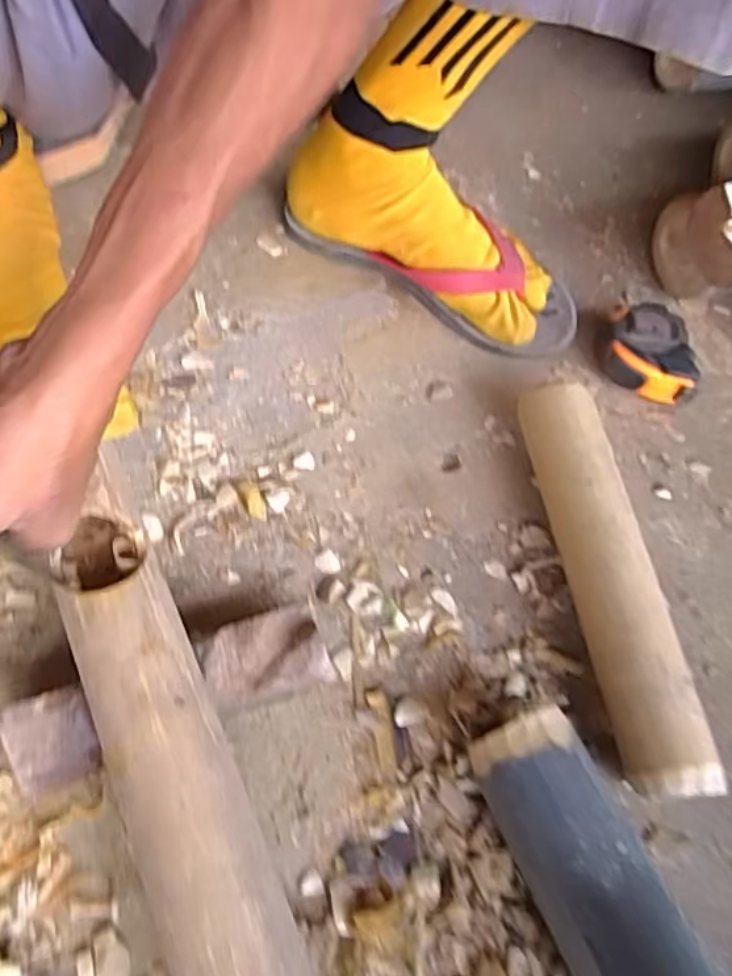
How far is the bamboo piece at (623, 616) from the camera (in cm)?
44.0
